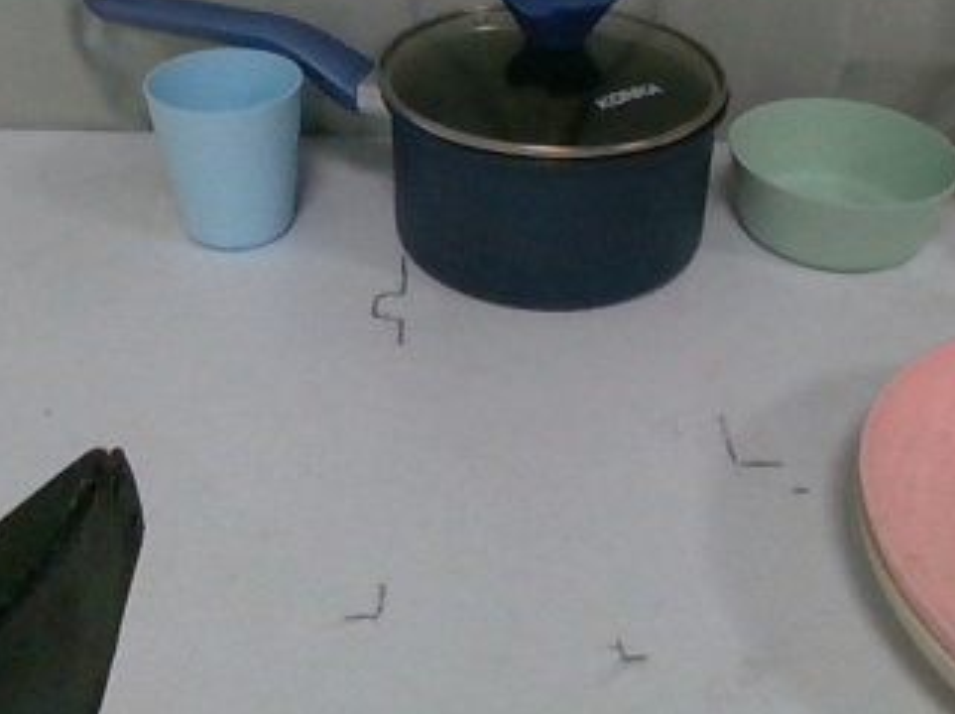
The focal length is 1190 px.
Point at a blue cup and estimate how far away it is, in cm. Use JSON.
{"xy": [206, 102], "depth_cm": 60.9}
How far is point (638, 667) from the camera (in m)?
0.388
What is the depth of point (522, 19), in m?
0.543
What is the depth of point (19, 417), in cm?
49.6
